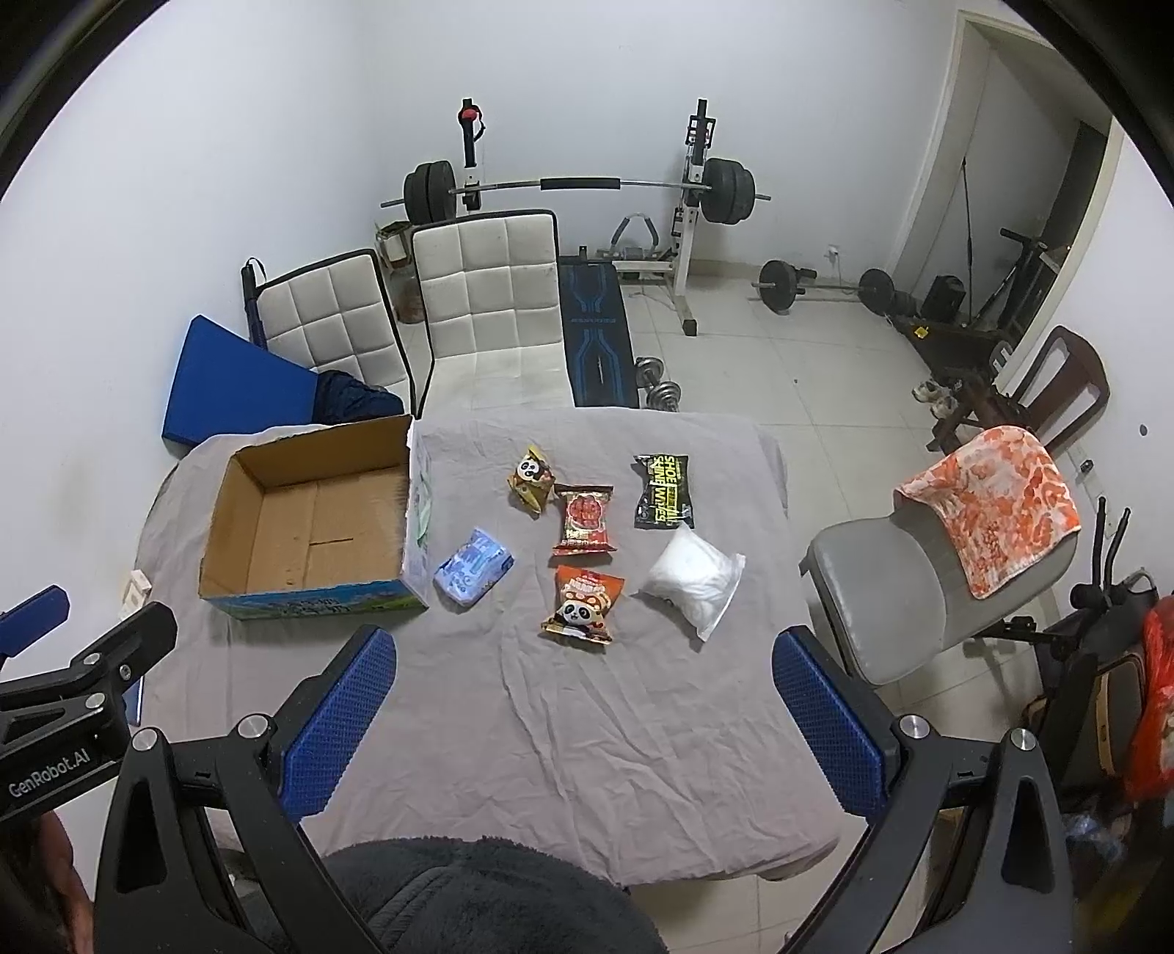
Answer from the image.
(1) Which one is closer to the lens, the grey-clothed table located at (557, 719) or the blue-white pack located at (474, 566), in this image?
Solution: the grey-clothed table
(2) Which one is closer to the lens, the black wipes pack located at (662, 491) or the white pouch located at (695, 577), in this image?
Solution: the white pouch
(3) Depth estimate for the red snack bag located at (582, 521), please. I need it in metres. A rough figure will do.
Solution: 0.61 m
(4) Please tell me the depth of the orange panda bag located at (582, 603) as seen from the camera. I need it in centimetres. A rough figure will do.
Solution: 53 cm
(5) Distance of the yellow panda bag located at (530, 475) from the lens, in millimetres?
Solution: 622 mm
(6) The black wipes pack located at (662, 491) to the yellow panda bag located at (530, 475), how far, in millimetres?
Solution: 190 mm
